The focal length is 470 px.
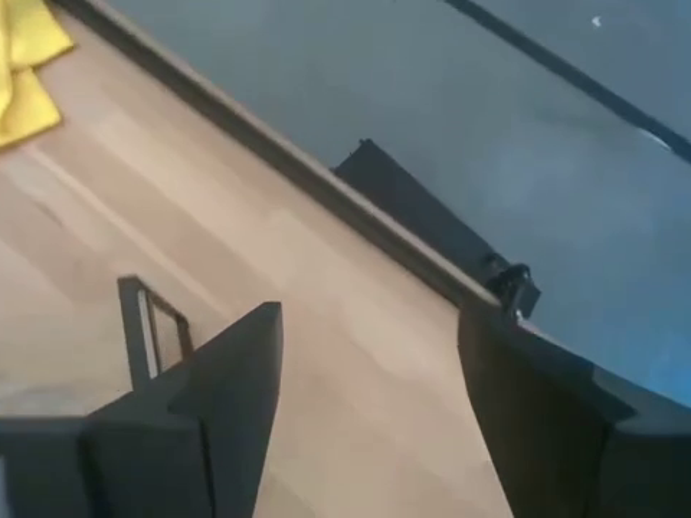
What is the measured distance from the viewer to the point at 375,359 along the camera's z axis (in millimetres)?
486

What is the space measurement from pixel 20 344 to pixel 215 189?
0.246 m

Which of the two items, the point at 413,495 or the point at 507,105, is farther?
the point at 507,105

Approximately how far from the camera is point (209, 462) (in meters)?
0.067

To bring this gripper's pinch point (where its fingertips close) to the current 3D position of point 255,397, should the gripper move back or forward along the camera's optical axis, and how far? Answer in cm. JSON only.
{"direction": "back", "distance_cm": 2.2}

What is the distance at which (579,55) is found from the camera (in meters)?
1.896

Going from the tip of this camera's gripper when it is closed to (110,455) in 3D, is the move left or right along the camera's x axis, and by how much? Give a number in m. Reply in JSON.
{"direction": "left", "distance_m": 0.028}

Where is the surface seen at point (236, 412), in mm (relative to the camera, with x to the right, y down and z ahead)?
(-18, 26, 78)

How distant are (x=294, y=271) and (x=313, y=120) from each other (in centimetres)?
125.0

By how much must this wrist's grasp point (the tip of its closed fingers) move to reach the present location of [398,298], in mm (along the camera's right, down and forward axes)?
(50, 24, 398)

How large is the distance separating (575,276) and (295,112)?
3.646 ft

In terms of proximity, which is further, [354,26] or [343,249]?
[354,26]

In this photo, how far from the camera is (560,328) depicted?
1544mm

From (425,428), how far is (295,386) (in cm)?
13.8

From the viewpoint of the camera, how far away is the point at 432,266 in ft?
1.672

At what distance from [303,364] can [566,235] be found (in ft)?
4.709

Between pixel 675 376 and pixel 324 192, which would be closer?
pixel 324 192

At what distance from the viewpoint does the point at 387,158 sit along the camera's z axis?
97.3cm

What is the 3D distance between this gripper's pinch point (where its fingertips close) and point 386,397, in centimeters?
38.8

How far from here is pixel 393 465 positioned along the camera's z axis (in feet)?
1.508

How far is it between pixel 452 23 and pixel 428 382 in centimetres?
175.9

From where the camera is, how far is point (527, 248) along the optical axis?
160.8cm

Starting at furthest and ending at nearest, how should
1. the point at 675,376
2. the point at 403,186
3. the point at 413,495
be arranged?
the point at 675,376
the point at 403,186
the point at 413,495

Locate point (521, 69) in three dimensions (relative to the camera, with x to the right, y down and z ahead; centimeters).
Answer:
(68.3, -73.5, 183.3)

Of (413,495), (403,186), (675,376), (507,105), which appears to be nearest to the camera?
(413,495)

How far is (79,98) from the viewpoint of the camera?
1.709 feet

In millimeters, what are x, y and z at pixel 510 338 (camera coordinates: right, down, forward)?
(30, 15, 87)
